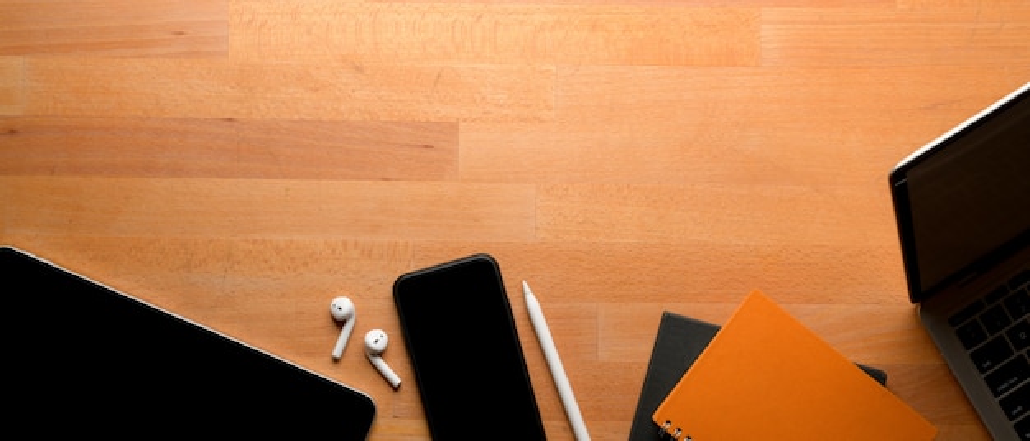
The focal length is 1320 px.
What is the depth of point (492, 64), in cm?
85.9
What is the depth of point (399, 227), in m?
0.854
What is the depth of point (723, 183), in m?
0.854
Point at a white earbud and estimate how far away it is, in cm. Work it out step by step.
Position in the image: (346, 318)
Edge pixels: (338, 359), (344, 297)
Size in pixels = √((344 − 338)² + (359 − 297)²) = 62 px
Real size ≈ 4.0 cm
Distance from the camera = focal length × real size ÷ size in pixels = 1320 × 4.0 ÷ 62 = 85.2 cm
